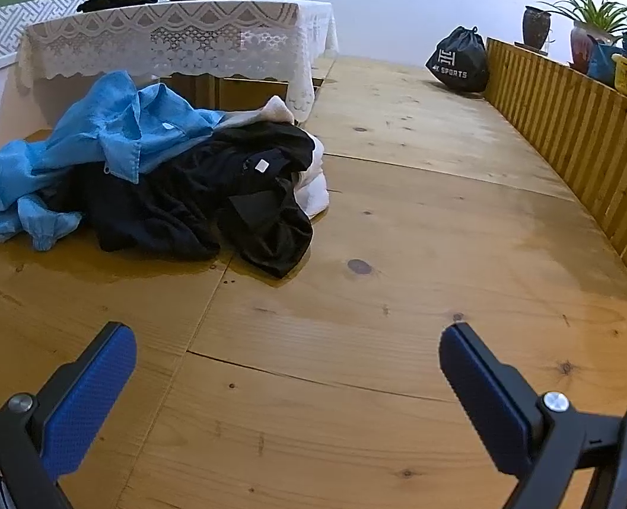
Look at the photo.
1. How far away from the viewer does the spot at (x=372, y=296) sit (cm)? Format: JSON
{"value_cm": 41.4}
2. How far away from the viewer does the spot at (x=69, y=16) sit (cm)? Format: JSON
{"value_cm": 53.0}
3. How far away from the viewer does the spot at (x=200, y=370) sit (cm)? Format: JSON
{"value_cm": 31.6}
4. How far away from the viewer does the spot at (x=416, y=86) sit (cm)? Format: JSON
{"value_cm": 132.6}
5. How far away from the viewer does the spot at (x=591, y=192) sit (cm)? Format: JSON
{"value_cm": 63.2}
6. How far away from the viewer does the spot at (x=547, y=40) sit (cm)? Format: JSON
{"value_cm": 103.8}
